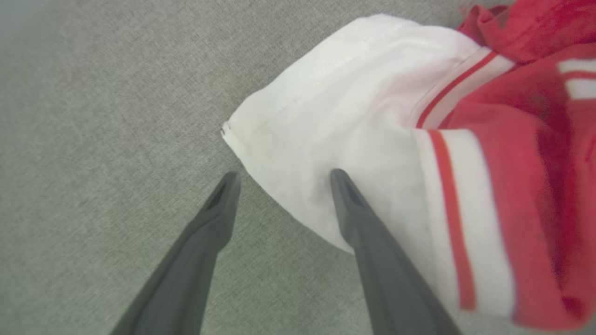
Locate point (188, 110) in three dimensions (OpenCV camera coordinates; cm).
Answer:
(-6.2, -2.9, 13.1)

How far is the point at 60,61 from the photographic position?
0.460 feet

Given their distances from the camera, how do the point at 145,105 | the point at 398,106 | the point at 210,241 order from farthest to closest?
the point at 145,105 → the point at 398,106 → the point at 210,241

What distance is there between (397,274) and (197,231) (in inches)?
2.34

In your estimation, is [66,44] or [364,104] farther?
[66,44]

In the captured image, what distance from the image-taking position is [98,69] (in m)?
0.14

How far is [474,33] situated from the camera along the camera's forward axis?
11.5cm

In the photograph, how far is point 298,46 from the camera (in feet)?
0.44

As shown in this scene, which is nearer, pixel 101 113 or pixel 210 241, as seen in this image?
pixel 210 241

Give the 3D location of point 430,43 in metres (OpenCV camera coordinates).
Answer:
(0.071, -0.062, 0.116)

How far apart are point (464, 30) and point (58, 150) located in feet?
0.81

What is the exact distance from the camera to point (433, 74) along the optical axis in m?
0.12

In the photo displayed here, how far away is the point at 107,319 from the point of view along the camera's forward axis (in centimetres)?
12.5

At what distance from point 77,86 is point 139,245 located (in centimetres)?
10.8

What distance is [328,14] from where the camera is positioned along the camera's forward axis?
0.440ft

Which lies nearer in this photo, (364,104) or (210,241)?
(210,241)

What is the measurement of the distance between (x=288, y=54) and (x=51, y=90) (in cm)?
15.4

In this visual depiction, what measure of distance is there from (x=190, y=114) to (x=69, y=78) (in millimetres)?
88

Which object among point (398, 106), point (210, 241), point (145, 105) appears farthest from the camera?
point (145, 105)

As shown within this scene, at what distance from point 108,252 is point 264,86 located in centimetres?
13.2

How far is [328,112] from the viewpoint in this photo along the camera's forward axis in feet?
0.39

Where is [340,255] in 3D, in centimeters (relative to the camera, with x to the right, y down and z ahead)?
(2.5, 5.3, 12.6)

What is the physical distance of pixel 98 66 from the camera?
0.14 m
